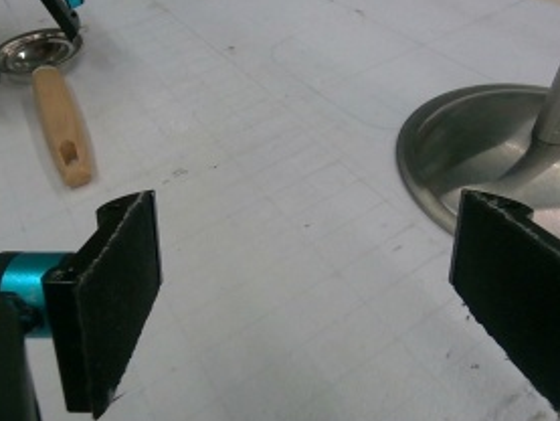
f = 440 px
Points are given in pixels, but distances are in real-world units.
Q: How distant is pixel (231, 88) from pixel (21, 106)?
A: 15.6cm
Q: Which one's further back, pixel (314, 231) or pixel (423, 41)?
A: pixel (423, 41)
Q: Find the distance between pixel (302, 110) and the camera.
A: 28.6cm
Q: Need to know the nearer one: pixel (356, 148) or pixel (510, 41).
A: pixel (356, 148)
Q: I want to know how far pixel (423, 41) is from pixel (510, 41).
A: 6.1cm
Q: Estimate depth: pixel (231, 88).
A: 30.8cm
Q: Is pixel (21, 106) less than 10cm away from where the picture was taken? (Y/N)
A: N
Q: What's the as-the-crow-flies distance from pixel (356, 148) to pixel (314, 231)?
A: 6.7cm
